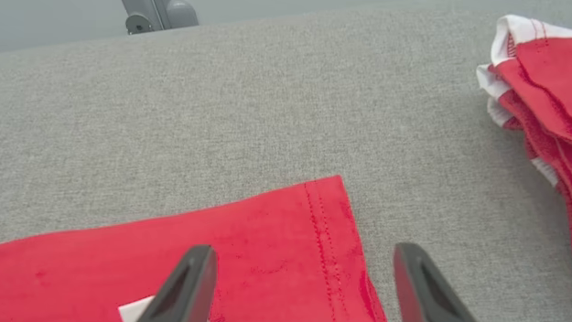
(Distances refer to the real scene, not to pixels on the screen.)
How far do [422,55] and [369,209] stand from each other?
0.137 metres

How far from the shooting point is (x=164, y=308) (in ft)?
0.279

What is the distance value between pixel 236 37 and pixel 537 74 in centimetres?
21.2

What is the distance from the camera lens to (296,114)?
27.2 cm

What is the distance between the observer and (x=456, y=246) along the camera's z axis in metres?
0.200

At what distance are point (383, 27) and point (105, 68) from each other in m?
0.202

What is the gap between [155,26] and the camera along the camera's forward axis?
68.7 cm

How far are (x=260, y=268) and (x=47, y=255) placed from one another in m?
0.093

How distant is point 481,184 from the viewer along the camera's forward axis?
8.81 inches

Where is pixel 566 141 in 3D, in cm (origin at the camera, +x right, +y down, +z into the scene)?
(11.2, -0.8, 18.1)

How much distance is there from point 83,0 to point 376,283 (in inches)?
24.63

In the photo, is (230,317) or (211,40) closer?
(230,317)

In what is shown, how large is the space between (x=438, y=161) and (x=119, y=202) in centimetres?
16.7

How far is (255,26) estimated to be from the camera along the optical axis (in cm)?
36.2

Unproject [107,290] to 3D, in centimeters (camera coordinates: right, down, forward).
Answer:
(-7.2, 5.2, 17.8)

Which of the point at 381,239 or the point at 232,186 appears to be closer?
the point at 381,239

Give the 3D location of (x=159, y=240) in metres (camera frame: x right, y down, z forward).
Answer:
(-0.056, 0.035, 0.197)

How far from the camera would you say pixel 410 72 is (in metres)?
0.293

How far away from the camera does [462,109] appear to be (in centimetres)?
26.3

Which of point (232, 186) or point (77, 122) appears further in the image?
point (77, 122)

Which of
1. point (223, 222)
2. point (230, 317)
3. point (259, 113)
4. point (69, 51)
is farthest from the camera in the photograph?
point (69, 51)

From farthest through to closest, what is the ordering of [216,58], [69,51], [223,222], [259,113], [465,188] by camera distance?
[69,51], [216,58], [259,113], [465,188], [223,222]

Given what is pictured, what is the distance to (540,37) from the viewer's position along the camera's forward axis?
0.224 metres
